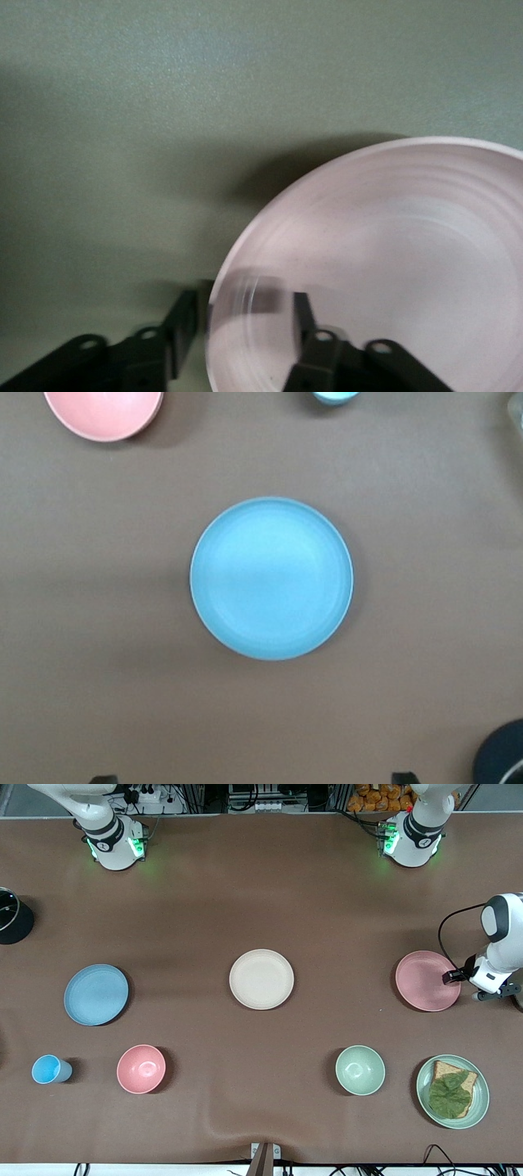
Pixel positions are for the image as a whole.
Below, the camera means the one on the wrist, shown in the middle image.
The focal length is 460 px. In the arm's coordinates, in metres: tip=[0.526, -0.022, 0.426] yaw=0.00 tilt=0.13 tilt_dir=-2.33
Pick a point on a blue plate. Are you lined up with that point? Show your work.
Blue plate: at (272, 578)
Spot straight below the gripper: (305, 588)
Error right in the picture ≈ -0.042 m
Error up in the picture ≈ 0.014 m
Picture right, in the arm's axes = (cos(yaw), sin(yaw)) = (cos(0.00), sin(0.00)) = (1.000, 0.000)
Picture up, in the arm's axes = (-sin(yaw), cos(yaw)) = (0.000, 1.000)
Move = error right × picture right + error up × picture up = -0.042 × (1.000, 0.000) + 0.014 × (0.000, 1.000) = (-0.042, 0.014) m
Target = tip + move = (0.526, -0.022) + (-0.042, 0.014) = (0.484, -0.008) m
Distance to move = √((-0.042)² + 0.014²) = 0.044 m
Lined up (within 0.02 m)? 0.044 ≥ 0.02, so no
